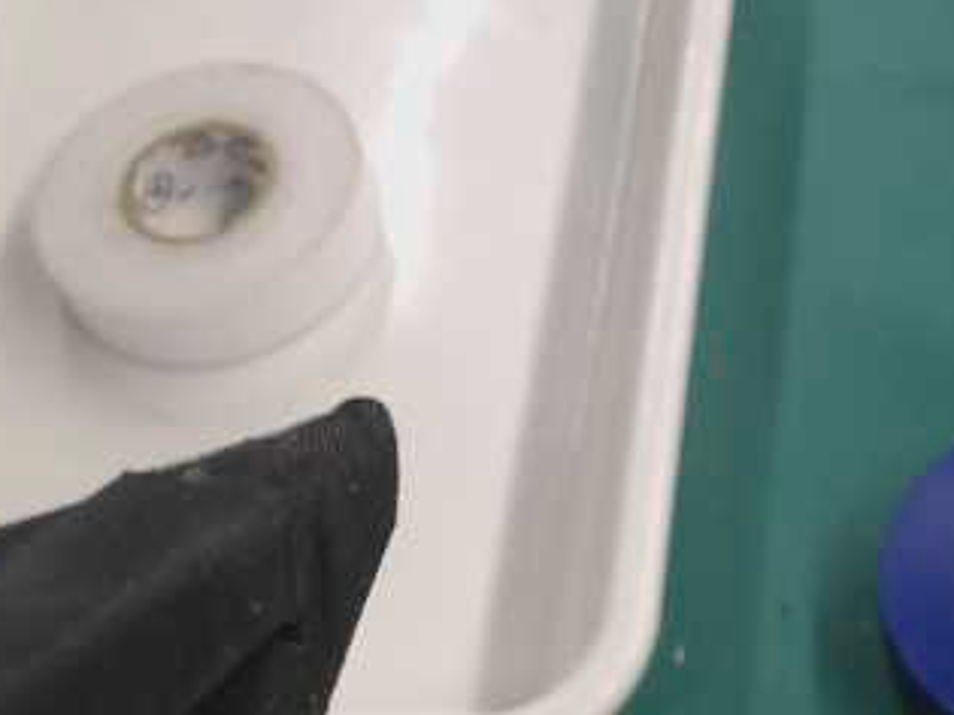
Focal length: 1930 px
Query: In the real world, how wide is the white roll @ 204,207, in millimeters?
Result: 75mm or so.
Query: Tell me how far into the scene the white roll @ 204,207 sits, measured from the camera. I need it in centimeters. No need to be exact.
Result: Around 45cm.
